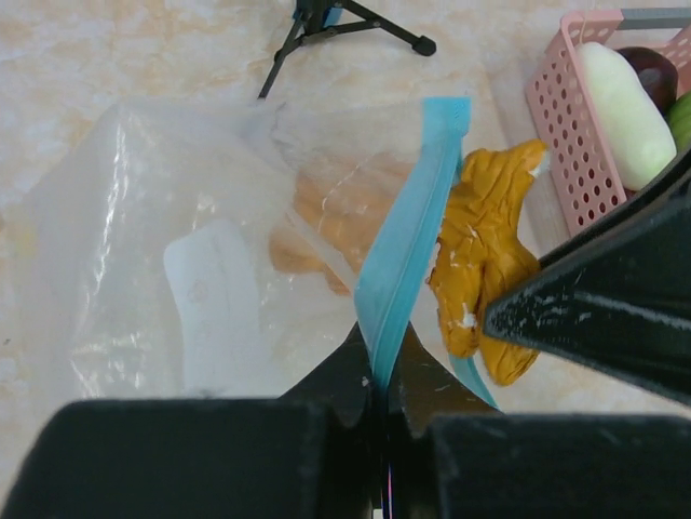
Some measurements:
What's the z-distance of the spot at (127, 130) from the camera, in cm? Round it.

35 cm.

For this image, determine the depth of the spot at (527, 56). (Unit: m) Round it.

0.46 m.

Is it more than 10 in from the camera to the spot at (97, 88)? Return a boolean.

True

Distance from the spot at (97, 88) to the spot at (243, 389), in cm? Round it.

27 cm.

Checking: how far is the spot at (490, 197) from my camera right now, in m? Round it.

0.17 m.

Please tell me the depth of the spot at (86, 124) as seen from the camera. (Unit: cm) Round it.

38 cm.

